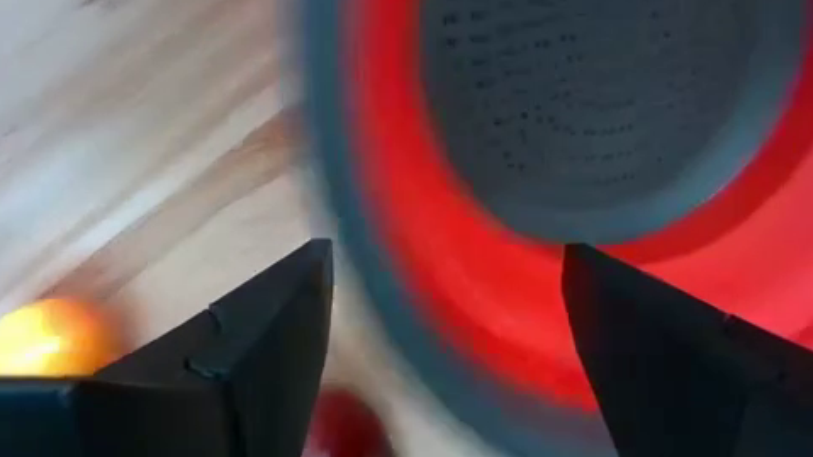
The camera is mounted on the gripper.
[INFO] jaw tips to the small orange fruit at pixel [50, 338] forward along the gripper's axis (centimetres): 1.8
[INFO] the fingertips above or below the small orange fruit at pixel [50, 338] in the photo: above
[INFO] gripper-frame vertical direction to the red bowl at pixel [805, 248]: down
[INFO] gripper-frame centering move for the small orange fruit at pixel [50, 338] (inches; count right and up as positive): -3.8, -1.2
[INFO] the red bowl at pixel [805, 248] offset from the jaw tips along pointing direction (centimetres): 7.1
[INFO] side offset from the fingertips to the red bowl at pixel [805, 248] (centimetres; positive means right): 13.0
